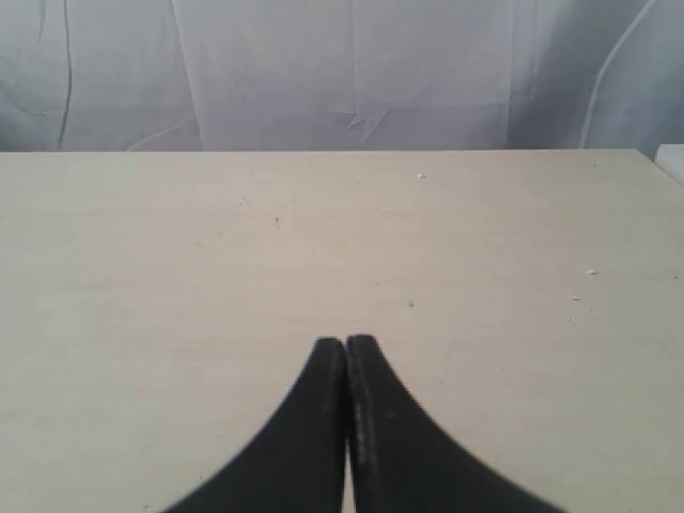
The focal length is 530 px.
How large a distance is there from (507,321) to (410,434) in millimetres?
373

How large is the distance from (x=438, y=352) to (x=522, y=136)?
0.547 metres

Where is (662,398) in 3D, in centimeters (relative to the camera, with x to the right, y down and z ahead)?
(21.8, 11.0, 36.0)

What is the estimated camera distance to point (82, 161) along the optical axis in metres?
0.697

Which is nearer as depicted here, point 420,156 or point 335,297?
point 335,297

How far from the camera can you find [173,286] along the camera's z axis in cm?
46.6

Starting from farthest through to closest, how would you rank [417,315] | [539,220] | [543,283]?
[539,220] → [543,283] → [417,315]

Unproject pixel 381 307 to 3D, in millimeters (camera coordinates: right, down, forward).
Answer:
(34, 60, 441)

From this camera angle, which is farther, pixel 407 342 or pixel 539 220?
pixel 539 220

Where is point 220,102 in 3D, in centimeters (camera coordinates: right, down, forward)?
(-18.9, -21.0, 83.2)

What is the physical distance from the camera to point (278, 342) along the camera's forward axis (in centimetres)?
40.5

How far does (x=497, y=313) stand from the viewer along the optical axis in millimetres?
434

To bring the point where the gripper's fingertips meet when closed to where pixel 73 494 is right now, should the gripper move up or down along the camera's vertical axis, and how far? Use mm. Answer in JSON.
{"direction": "down", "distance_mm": 114}

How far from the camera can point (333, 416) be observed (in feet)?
0.275

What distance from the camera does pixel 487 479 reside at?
0.064 m

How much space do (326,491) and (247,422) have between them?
0.984 feet

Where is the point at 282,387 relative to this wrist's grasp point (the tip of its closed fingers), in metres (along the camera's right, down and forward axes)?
(-0.042, 0.072, 0.247)

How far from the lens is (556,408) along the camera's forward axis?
0.352 m

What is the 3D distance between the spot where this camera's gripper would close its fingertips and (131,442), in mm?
267

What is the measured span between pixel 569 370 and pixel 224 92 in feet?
2.115

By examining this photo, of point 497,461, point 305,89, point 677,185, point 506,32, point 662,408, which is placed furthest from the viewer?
point 305,89

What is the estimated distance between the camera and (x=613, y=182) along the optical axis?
641 mm

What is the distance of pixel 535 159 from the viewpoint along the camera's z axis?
2.295 feet

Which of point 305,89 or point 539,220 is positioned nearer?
point 539,220

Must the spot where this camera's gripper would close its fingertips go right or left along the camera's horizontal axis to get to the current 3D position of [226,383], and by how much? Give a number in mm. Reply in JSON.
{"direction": "left", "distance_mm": 82}

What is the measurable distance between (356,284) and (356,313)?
0.126 ft

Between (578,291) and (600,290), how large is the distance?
0.060 feet
